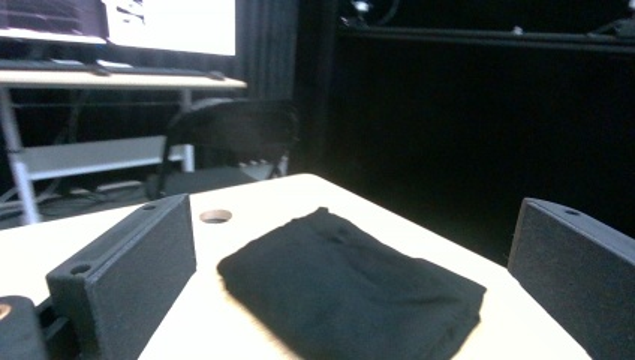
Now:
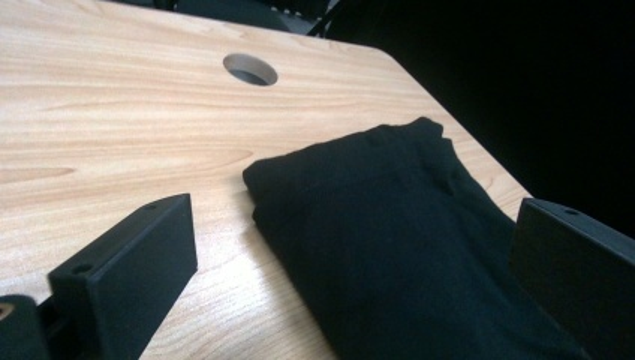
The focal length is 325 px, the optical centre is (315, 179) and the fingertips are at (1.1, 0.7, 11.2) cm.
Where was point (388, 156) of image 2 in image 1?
[291, 234]
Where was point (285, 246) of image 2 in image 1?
[240, 292]
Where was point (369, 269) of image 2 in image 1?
[280, 286]
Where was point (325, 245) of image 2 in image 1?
[257, 282]
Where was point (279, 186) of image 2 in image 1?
[232, 265]
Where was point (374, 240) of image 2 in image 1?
[283, 273]
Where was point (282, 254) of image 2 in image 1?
[242, 299]
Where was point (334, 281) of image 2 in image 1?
[264, 296]
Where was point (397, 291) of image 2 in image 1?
[296, 292]
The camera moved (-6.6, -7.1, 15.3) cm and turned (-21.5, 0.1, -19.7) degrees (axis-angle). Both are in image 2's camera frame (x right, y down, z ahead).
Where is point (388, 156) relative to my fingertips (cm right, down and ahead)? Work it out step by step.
Same point in image 1: (291, 234)
Lens distortion: small
Corrected for the turn = (291, 234) rotated by (21.5, -0.1, 19.7) degrees = (294, 101)
Disparity in x = 294 - 388 = -94 px
Pixels from centre = 294 - 315 = -21 px
Depth = (focal length · move right - pixels from centre · move ahead) / disparity = (325 · (-6.6) - (-21) · 15.3) / (-94) = (-2145 - (-321.3)) / (-94) = -1823.7 / (-94) = 19.4 cm
Right of the camera = (x - centre x) · depth / focal length = (388 - 315) · 19.4 / 325 = 4.4 cm
Down from the camera = (y - centre y) · depth / focal length = (156 - 179) · 19.4 / 325 = -1.4 cm
Offset = (right, down, depth) - fingertips = (4.4, -1.4, 19.4) - (1.1, 0.7, 11.2) = (3.3, -2.1, 8.2) cm
Would closing now pinch that exact spot? no
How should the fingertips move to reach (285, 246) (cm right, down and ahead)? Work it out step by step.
Same point in image 1: (240, 292)
Lens distortion: small
Corrected for the turn = (240, 292) rotated by (21.5, -0.1, 19.7) degrees = (231, 138)
Disparity in y = 138 - 246 = -108 px
Pixels from centre = 138 - 179 = -41 px
Depth = (focal length · move down - pixels from centre · move ahead) / disparity = (325 · (-7.1) - (-41) · 15.3) / (-108) = (-2307.5 - (-627.3)) / (-108) = -1680.2 / (-108) = 15.6 cm
Right of the camera = (x - centre x) · depth / focal length = (285 - 315) · 15.6 / 325 = -1.4 cm
Down from the camera = (y - centre y) · depth / focal length = (246 - 179) · 15.6 / 325 = 3.2 cm
Offset = (right, down, depth) - fingertips = (-1.4, 3.2, 15.6) - (1.1, 0.7, 11.2) = (-2.5, 2.5, 4.4) cm
Would closing now pinch that exact spot? no
